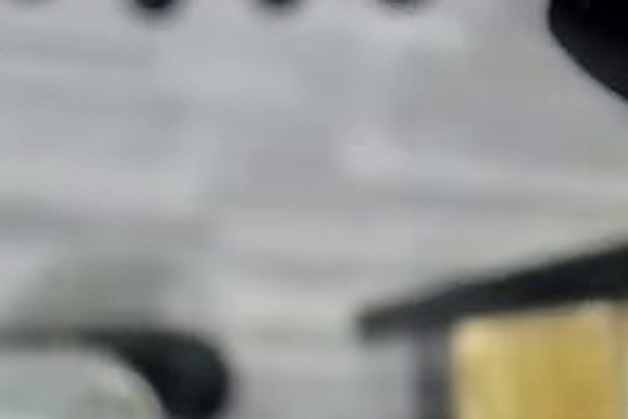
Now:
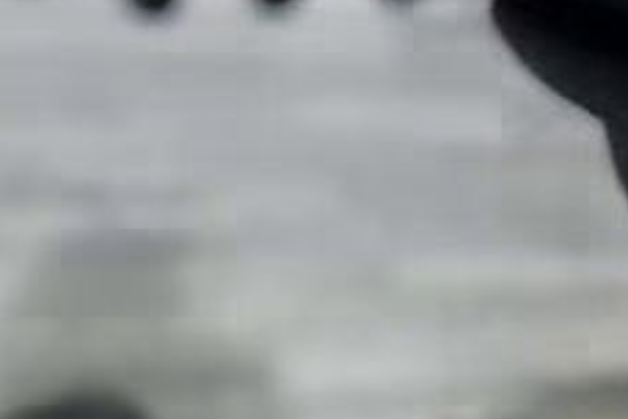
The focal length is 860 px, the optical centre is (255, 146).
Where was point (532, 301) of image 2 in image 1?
[465, 201]
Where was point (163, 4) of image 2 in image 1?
on the gripper
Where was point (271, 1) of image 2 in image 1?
on the gripper
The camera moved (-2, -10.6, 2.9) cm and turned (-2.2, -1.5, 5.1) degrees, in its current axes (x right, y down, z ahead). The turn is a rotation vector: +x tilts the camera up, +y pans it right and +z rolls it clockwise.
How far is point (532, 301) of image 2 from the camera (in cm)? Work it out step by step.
Match in image 1: (465, 201)
Lens distortion: small
Corrected for the turn = (465, 201) rotated by (2.2, 1.5, -5.1) degrees = (491, 148)
Parallax in y = 148 − 301 = -153 px
Pixels from centre = 148 − 146 = 2 px
Depth = (focal length × move down − pixels from centre × move ahead) / parallax = (860 × (-10.6) − 2 × 2.9) / (-153) = (-9116 − 5.8) / (-153) = -9121.8 / (-153) = 59.6 cm
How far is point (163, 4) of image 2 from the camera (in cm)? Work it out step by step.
Match in image 1: it moves with the camera, so can't triangulate
Depth ≈ 18.1 cm
